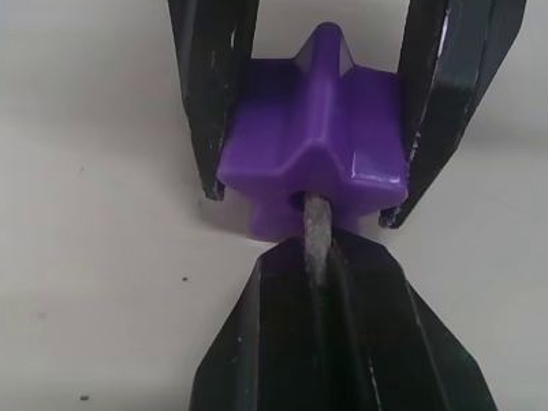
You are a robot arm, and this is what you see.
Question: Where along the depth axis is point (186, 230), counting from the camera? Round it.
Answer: roughly 11 centimeters

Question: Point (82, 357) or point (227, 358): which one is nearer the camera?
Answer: point (227, 358)

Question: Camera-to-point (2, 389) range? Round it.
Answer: roughly 9 centimeters

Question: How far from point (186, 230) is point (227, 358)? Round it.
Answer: roughly 4 centimeters

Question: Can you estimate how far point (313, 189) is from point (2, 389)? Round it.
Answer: roughly 6 centimeters

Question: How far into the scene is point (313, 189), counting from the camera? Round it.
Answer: roughly 9 centimeters

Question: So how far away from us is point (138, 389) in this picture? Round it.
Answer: roughly 9 centimeters

